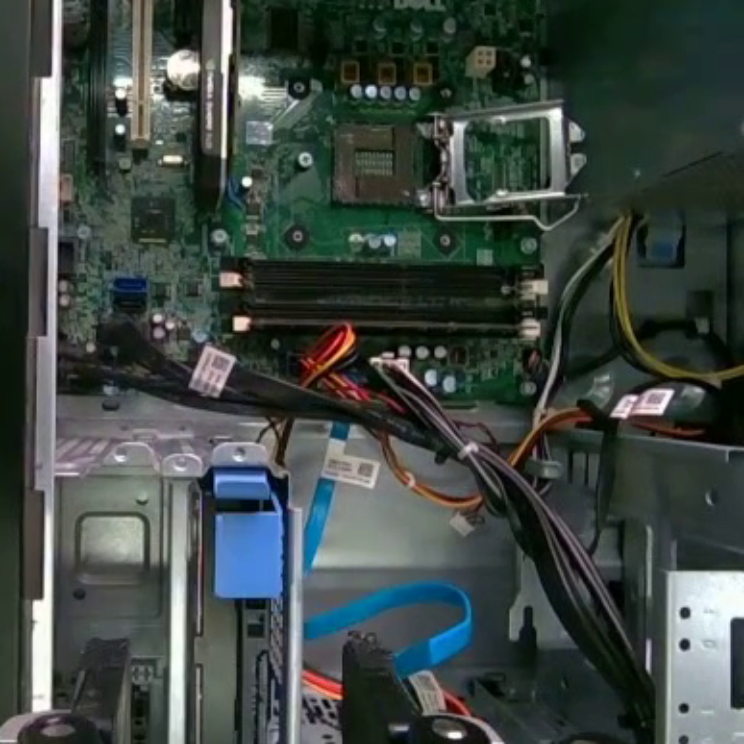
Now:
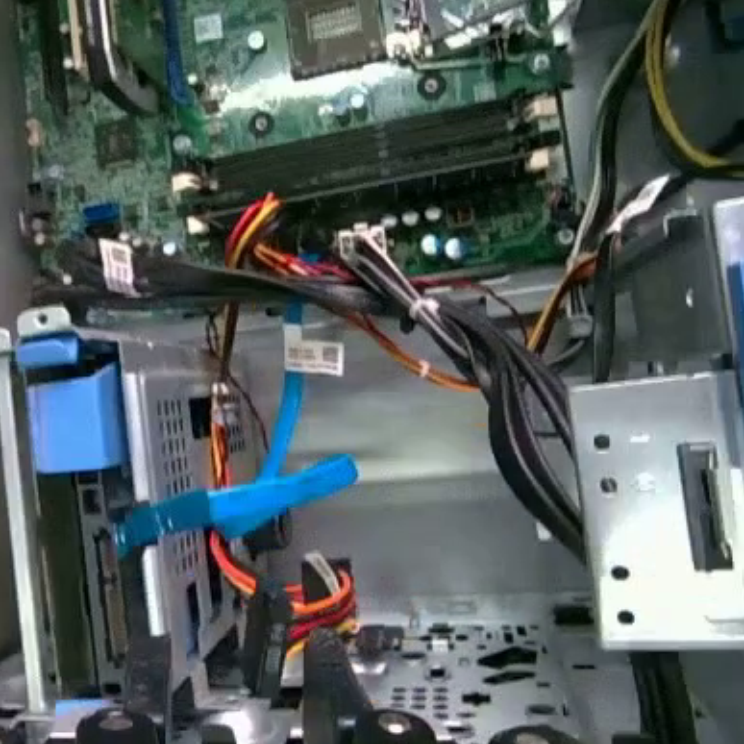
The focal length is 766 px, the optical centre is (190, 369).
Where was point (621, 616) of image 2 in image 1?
[681, 739]
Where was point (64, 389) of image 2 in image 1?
[250, 521]
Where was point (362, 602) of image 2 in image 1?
[318, 673]
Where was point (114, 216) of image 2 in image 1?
[145, 292]
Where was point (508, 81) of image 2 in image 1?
[504, 253]
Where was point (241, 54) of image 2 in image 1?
[286, 167]
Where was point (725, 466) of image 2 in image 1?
out of view
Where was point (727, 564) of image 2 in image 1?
out of view
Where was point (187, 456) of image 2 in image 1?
hidden
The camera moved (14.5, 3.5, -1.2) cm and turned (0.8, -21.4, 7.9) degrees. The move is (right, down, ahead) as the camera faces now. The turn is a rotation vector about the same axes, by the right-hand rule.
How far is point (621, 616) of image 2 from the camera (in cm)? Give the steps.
In image 1: (681, 739)
Lens distortion: too large to triangulate
Depth by eye ≈ 17.2 cm
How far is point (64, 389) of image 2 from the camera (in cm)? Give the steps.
In image 1: (250, 521)
Lens distortion: small
With the camera's turn undone = (250, 521) rotated by (-0.8, 21.4, -7.9) degrees = (586, 518)
Shift in x = 586 - 64 = 522 px
Pixels from centre = 586 - 190 = 396 px
Depth = (focal length · move right - pixels from centre · move ahead) / shift = (766 · 14.5 - 396 · (-1.2)) / 522 = (11107 - (-475.2)) / 522 = 11582.2 / 522 = 22.2 cm
